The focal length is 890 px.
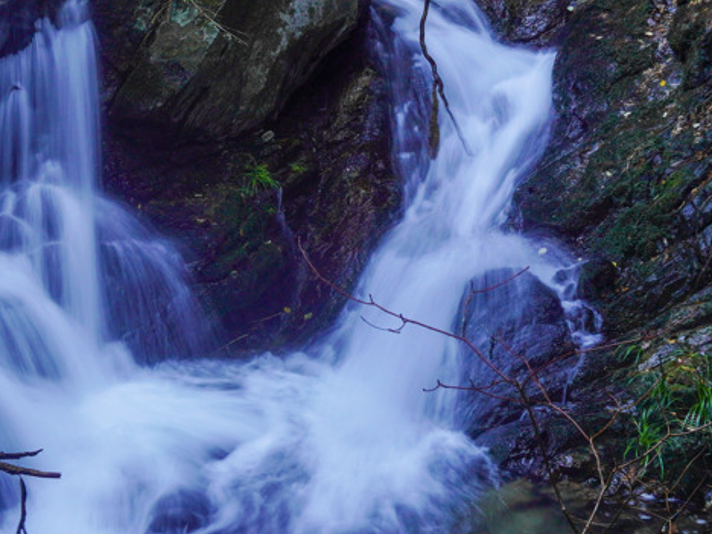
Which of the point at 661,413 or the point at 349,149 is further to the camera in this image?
the point at 349,149

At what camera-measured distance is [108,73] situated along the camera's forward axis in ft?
21.8

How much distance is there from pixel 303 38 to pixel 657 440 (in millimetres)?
3930

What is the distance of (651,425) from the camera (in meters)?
5.30

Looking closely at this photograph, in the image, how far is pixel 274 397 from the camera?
648 centimetres

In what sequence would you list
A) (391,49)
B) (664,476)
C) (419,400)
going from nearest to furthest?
(664,476), (419,400), (391,49)

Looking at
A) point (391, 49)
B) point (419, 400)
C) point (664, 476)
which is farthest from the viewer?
point (391, 49)

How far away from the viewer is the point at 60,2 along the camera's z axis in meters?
6.78

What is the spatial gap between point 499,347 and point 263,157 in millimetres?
2384

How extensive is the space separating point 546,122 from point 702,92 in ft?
3.84

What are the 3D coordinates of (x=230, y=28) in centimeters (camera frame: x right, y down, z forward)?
(-94, -180, 654)

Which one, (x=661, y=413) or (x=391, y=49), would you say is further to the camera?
(x=391, y=49)

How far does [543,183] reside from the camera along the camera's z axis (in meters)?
7.14

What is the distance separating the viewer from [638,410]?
213 inches

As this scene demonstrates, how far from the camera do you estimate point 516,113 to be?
7.73 m

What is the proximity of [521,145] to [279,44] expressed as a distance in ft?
7.06

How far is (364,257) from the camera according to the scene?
7.16 metres

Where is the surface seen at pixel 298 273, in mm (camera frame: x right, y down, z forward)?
(-473, 44, 7185)

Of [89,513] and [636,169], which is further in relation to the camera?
[636,169]

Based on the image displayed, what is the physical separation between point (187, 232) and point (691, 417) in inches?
147

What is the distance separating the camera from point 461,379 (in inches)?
250

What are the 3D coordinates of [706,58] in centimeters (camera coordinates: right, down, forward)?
(253, -155, 696)

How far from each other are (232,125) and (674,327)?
3414 mm
